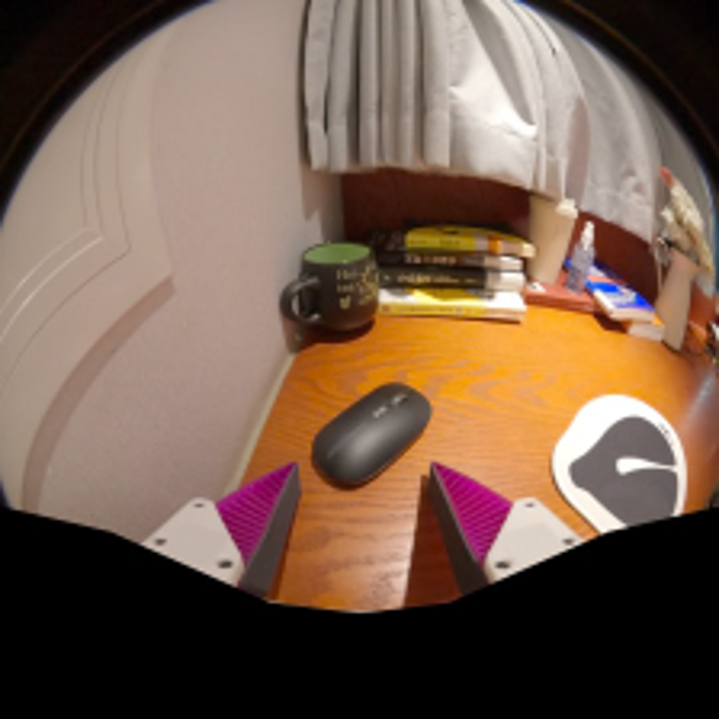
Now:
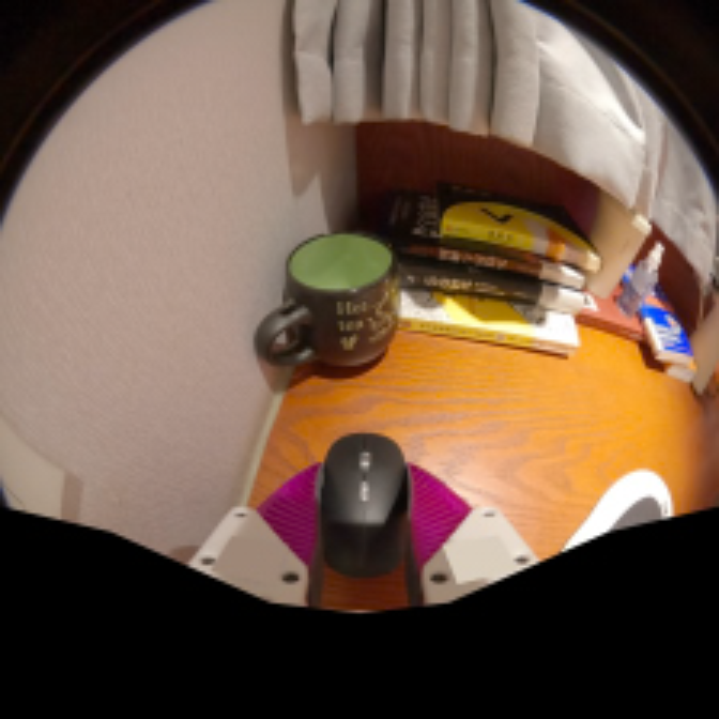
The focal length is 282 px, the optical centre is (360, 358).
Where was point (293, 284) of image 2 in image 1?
[306, 264]
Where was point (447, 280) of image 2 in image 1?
[413, 275]
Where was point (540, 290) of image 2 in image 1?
[486, 276]
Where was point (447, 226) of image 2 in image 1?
[410, 240]
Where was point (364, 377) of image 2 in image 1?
[355, 342]
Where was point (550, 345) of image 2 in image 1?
[501, 312]
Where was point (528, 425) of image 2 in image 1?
[490, 363]
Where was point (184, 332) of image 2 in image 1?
[247, 263]
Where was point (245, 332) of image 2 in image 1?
[273, 293]
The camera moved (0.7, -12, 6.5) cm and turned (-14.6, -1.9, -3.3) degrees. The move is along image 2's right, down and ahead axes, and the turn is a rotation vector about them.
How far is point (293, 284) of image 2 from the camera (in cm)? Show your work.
Same point in image 1: (306, 264)
Lens distortion: small
Corrected for the turn = (306, 264) rotated by (14.6, 1.9, 3.3) degrees = (318, 172)
Parallax in y = 172 - 284 = -112 px
Pixels from centre = 172 - 358 = -186 px
Depth = (focal length · move down - pixels from centre · move ahead) / parallax = (282 · (-12) - (-186) · 6.5) / (-112) = (-3384 - (-1209)) / (-112) = -2175 / (-112) = 19.4 cm
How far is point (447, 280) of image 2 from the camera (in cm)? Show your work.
Same point in image 1: (413, 275)
Lens distortion: small
Corrected for the turn = (413, 275) rotated by (14.6, 1.9, 3.3) degrees = (437, 192)
Parallax in y = 192 - 280 = -88 px
Pixels from centre = 192 - 358 = -166 px
Depth = (focal length · move down - pixels from centre · move ahead) / parallax = (282 · (-12) - (-166) · 6.5) / (-88) = (-3384 - (-1079)) / (-88) = -2305 / (-88) = 26.2 cm
